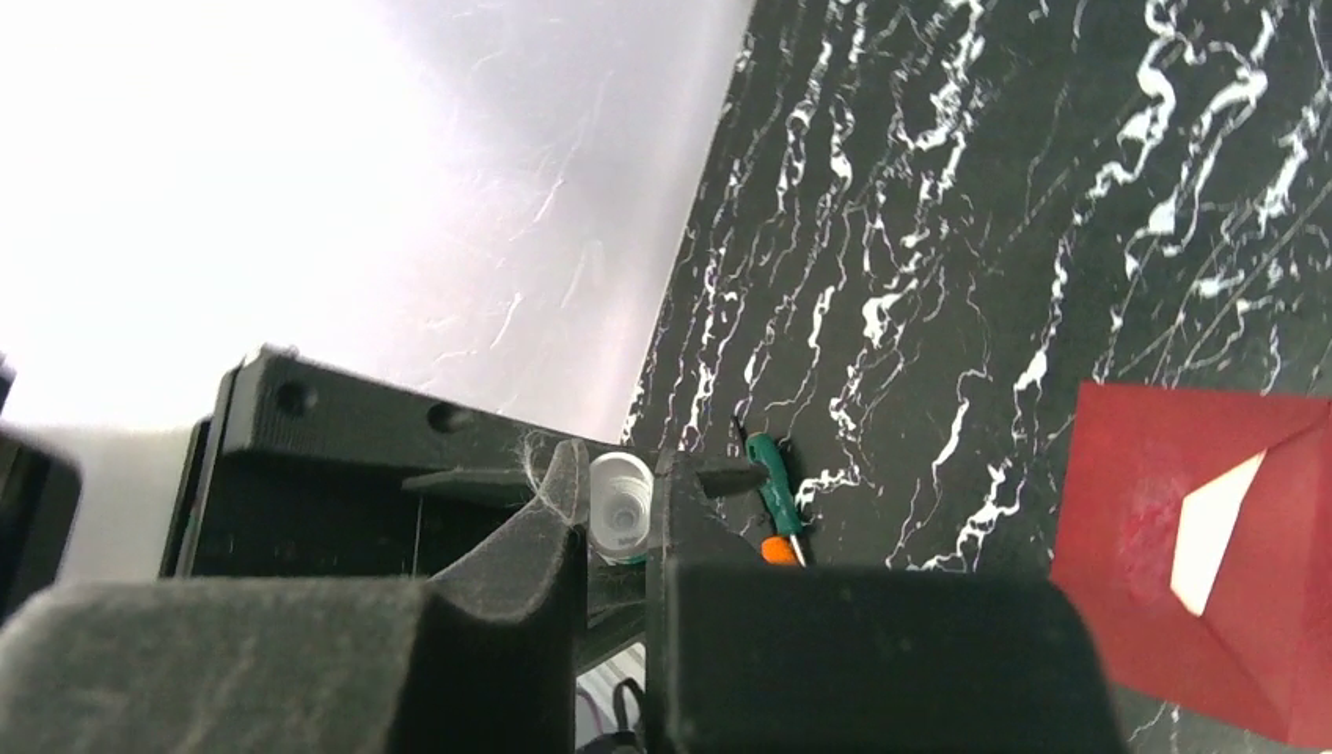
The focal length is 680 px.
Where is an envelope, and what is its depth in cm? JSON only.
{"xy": [1191, 572], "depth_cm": 35.0}
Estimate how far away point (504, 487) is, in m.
0.163
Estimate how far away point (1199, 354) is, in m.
0.366
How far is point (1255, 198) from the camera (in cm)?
35.8
